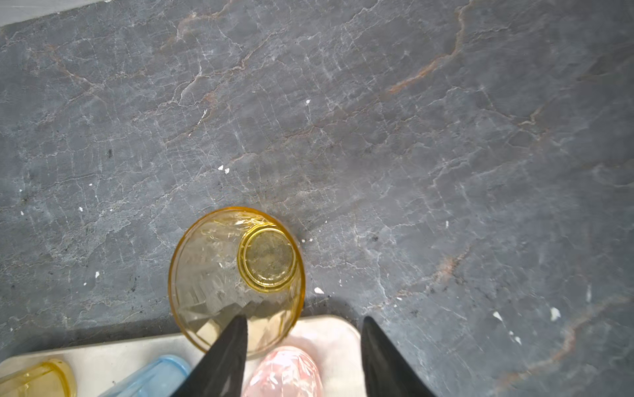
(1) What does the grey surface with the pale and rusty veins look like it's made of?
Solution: Marble or similar stone
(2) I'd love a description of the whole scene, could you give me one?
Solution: A mottled, veined surface fills most of the view, with small pale flecks scattered over it. Near the lower left stands a see-through tumbler, beside a pale tray holding other colorful translucent items. Two dark gripper fingers reach in from the bottom edge.
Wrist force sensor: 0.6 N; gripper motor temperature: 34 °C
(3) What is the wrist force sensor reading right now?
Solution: 0.6 N
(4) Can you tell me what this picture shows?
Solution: It shows a robot gripper's view of a see-through tumbler near a pale tray with other colored items, on a veined surface.
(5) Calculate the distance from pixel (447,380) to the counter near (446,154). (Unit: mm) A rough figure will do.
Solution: 192 millimetres
